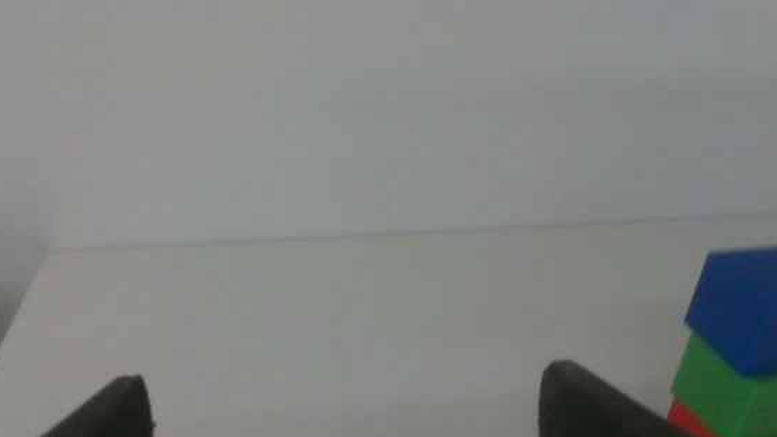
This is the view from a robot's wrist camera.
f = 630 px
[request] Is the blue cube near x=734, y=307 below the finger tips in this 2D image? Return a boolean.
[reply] False.
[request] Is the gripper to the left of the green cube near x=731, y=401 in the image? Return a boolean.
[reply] true
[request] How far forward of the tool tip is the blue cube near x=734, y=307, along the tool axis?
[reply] Estimated 18.9 cm.
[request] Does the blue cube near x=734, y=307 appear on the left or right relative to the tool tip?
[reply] The answer is right.
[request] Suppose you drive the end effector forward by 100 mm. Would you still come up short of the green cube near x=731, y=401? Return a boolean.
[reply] true
